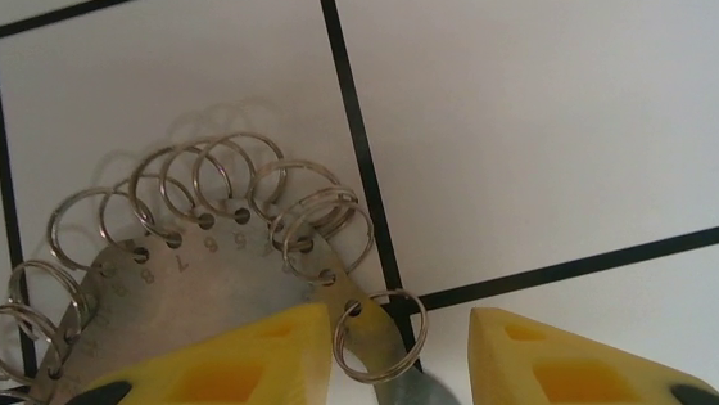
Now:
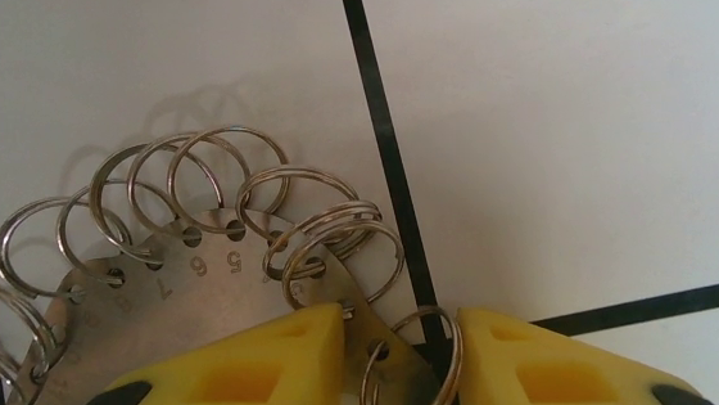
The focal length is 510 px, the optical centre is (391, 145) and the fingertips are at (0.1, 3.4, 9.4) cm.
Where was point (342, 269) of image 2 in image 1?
[326, 246]
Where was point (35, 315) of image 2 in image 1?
[73, 284]
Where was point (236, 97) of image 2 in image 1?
[243, 111]
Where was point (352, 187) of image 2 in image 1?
[334, 174]
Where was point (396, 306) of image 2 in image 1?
[368, 272]
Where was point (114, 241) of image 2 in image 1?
[145, 223]
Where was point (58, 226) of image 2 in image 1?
[99, 211]
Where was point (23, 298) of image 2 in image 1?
[65, 271]
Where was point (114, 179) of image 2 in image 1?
[147, 173]
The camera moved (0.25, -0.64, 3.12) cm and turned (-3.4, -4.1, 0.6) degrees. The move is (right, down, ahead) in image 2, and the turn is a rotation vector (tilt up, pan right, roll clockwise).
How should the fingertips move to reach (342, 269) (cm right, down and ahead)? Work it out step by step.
Match in image 1: (326, 246)
Lens distortion: small
Corrected for the turn = (326, 246) rotated by (3.4, 4.1, -0.6) degrees = (364, 215)
Disparity in y = 215 − 269 = -54 px
Pixels from centre = 215 − 145 = 70 px
Depth = (focal length × move down − pixels from centre × move ahead) / disparity = (510 × (-0.64) − 70 × 3.12) / (-54) = (-326.4 − 218.4) / (-54) = -544.8 / (-54) = 10.1 cm
Right of the camera = (x − centre x) × depth / focal length = (342 − 391) × 10.1 / 510 = -1.0 cm
Down from the camera = (y − centre y) × depth / focal length = (269 − 145) × 10.1 / 510 = 2.5 cm
From the fingertips = (right, down, depth) − fingertips = (-1.0, 2.5, 10.1) − (0.1, 3.4, 9.4) = (-1.1, -0.9, 0.7) cm
Between the fingers? maybe
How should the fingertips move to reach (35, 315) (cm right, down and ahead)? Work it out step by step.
Match in image 1: (73, 284)
Lens distortion: small
Corrected for the turn = (73, 284) rotated by (3.4, 4.1, -0.6) degrees = (127, 250)
Disparity in x = 127 − 35 = 92 px
Pixels from centre = 127 − 391 = -264 px
Depth = (focal length × move right − pixels from centre × move ahead) / disparity = (510 × 0.25 − (-264) × 3.12) / 92 = (127.5 − (-823.68)) / 92 = 951.18 / 92 = 10.3 cm
Right of the camera = (x − centre x) × depth / focal length = (35 − 391) × 10.3 / 510 = -7.2 cm
Down from the camera = (y − centre y) × depth / focal length = (315 − 145) × 10.3 / 510 = 3.4 cm
From the fingertips = (right, down, depth) − fingertips = (-7.2, 3.4, 10.3) − (0.1, 3.4, 9.4) = (-7.3, 0.0, 0.9) cm
Between the fingers? no
